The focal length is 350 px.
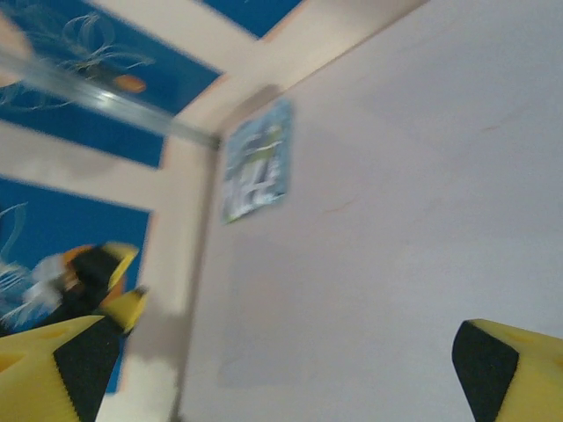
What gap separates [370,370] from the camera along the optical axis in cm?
42.1

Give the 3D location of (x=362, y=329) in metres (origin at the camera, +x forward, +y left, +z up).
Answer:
(0.444, -0.107, -0.152)

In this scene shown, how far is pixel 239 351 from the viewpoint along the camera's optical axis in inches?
25.29

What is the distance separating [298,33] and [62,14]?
0.41 meters

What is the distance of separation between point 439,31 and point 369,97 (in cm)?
12.7

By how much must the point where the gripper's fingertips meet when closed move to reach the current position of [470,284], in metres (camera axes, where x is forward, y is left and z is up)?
(0.262, -0.196, -0.043)

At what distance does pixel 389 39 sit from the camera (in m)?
0.54

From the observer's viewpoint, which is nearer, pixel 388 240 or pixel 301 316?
pixel 388 240

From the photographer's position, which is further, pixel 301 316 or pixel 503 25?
pixel 301 316

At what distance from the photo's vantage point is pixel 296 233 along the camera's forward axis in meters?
0.60

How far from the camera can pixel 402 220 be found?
0.44 meters

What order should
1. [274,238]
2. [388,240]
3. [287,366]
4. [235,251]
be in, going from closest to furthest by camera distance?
[388,240] → [287,366] → [274,238] → [235,251]

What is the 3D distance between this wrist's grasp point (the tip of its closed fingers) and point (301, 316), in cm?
46.3

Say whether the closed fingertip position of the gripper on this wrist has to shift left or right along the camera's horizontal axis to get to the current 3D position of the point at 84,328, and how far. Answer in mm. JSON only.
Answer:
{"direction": "left", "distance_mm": 48}

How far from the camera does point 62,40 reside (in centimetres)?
65.8

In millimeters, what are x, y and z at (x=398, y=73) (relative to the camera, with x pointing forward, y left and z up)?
(506, -174, 203)

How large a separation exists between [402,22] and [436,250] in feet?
1.17

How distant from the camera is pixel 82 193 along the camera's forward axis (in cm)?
76.2

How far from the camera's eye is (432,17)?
1.578ft

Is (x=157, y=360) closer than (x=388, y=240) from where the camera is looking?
No

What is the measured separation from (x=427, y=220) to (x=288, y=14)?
388 mm

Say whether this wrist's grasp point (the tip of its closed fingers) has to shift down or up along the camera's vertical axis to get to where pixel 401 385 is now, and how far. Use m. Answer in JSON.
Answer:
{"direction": "down", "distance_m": 0.163}

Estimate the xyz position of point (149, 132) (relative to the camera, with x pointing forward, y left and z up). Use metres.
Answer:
(0.882, 0.335, 0.202)

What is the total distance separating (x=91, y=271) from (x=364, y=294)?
1.118ft

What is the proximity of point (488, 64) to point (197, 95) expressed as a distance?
592 millimetres

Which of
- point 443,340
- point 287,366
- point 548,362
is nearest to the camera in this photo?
point 548,362

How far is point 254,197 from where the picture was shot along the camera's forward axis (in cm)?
69.9
